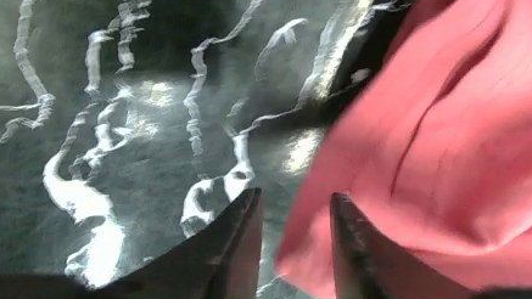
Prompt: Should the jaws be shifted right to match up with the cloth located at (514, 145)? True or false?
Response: True.

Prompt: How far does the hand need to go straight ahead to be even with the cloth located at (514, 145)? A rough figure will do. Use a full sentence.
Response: Depth-wise, along the approach, the cloth located at (514, 145) lies in front of the fingers by 53 mm.

